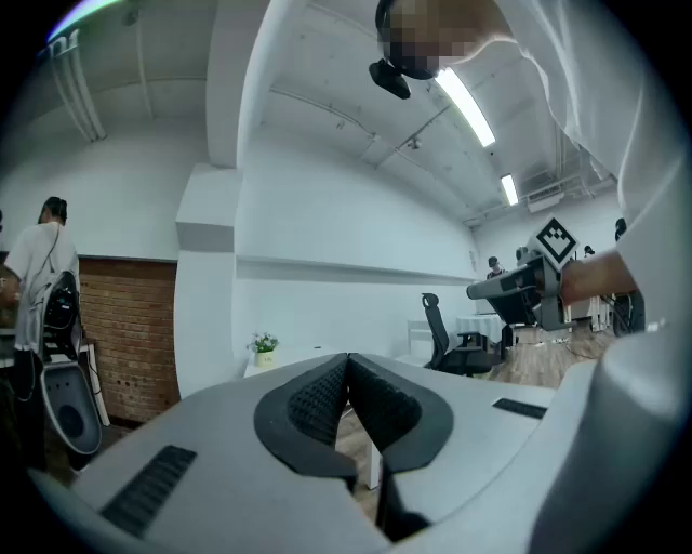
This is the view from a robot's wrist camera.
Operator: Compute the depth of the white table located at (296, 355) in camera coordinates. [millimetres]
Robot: I'd estimate 1040 mm.
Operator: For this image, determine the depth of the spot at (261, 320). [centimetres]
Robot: Depth: 123.4 cm.
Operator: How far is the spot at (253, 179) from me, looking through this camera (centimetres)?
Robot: It's about 127.0 cm away.
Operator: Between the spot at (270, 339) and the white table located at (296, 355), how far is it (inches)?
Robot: Looks like 11.3 in.
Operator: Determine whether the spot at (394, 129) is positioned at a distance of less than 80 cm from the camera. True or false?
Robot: false
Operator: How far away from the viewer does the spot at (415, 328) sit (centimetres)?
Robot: 187.8 cm.
